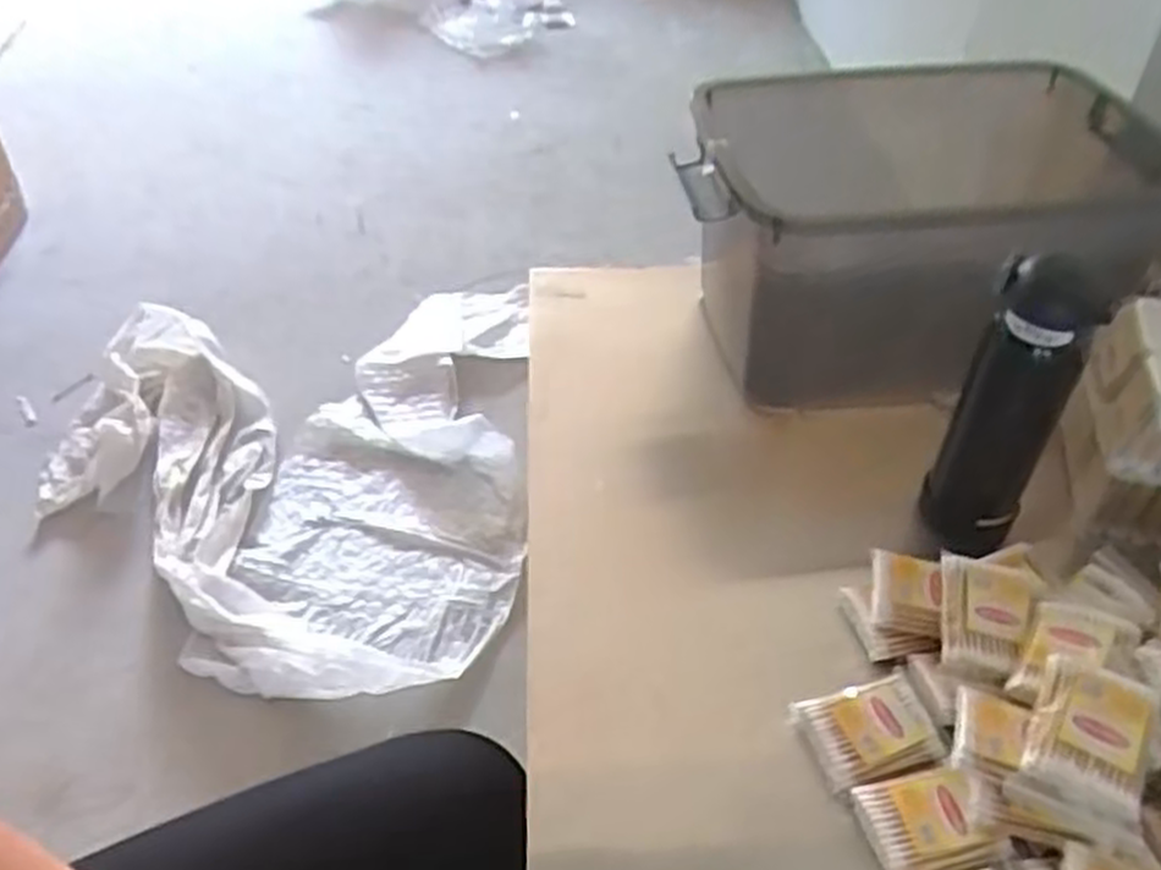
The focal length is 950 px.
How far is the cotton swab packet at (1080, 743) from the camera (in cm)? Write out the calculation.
Edge pixels: (1131, 678), (1071, 837)
Real size ~ 9.2 cm
Size in pixels = sqrt((1131 - 1071)**2 + (837 - 678)**2) = 170 px
Distance = focal length * real size / size in pixels = 950 * 9.2 / 170 = 51.4 cm
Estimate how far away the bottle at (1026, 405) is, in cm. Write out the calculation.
Edge pixels: (1071, 259), (955, 553)
Real size ~ 22.0 cm
Size in pixels = sqrt((1071 - 955)**2 + (553 - 259)**2) = 316 px
Distance = focal length * real size / size in pixels = 950 * 22.0 / 316 = 66.1 cm
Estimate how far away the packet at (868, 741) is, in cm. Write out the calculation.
Edge pixels: (809, 752), (926, 710)
Real size ~ 7.5 cm
Size in pixels = sqrt((926 - 809)**2 + (752 - 710)**2) = 124 px
Distance = focal length * real size / size in pixels = 950 * 7.5 / 124 = 57.5 cm
